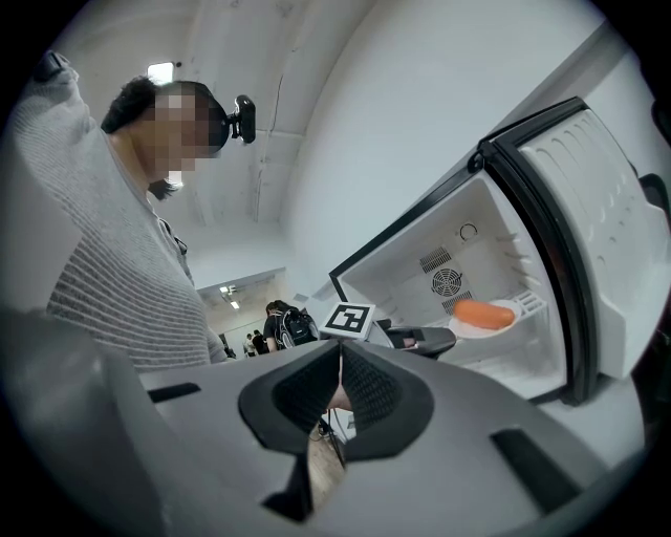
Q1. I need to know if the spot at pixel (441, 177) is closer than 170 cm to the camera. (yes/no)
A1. Yes

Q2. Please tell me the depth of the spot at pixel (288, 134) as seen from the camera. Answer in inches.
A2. Around 57.4 in

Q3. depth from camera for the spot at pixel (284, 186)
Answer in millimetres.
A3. Around 2218 mm

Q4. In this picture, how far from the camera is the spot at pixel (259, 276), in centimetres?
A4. Around 244.1 cm

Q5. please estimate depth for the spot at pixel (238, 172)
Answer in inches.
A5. Around 71.6 in

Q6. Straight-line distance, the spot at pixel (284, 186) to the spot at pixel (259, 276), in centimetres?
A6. Around 149.0 cm

